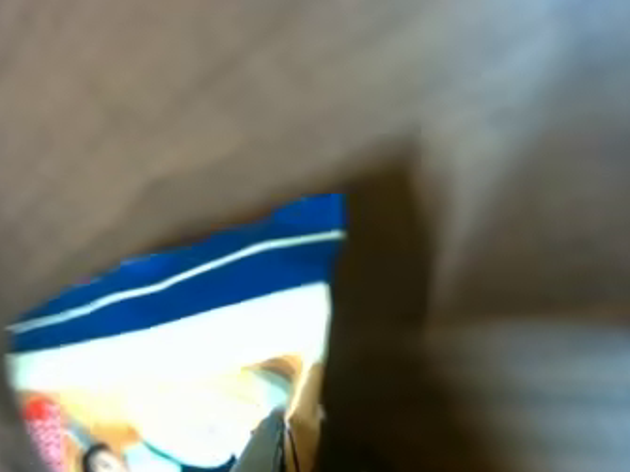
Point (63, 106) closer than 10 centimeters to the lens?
no
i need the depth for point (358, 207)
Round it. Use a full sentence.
Judging by eye, point (358, 207) is 10 centimeters from the camera.
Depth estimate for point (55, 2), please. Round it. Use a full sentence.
The z-distance from the camera to point (55, 2) is 12 centimeters.
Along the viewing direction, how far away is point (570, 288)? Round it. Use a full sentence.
The camera is separated from point (570, 288) by 9 centimeters.
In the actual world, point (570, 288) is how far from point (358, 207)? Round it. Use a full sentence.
The real-world distance between point (570, 288) and point (358, 207) is approximately 3 centimeters.
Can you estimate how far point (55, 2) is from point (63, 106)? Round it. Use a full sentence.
The distance from point (63, 106) to point (55, 2) is 2 centimeters.
